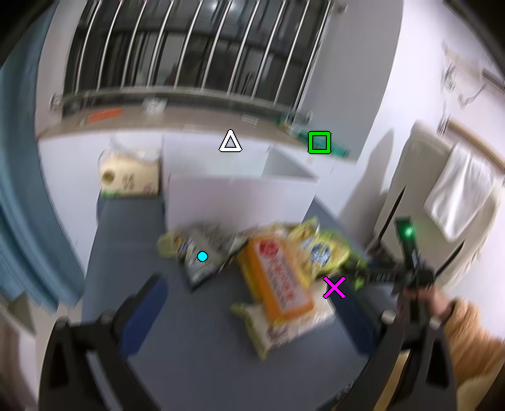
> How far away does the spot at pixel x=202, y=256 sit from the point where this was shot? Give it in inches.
9.4 in
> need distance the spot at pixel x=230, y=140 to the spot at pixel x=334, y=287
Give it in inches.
16.4 in
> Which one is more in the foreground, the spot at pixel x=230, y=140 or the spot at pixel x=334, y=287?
The spot at pixel x=334, y=287
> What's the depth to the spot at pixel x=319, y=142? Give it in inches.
26.8 in
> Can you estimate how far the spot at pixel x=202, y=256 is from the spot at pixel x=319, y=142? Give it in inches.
25.7 in
